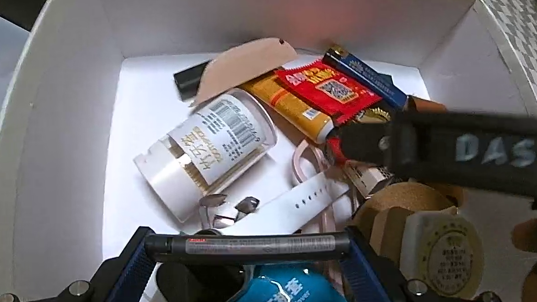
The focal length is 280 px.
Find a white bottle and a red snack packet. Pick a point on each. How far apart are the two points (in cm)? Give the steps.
White bottle: at (205, 153), depth ≈ 15.2 cm
Red snack packet: at (333, 93), depth ≈ 19.1 cm
Difference across the image ≈ 9.5 cm
Depth difference = 19.1 - 15.2 = 3.9 cm
Total distance = sqrt(difference across the image^2 + depth difference^2) = sqrt(9.5^2 + 3.9^2) = 10.3 cm
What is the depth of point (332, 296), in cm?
12.7
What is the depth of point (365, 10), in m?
0.186
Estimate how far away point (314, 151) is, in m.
0.196
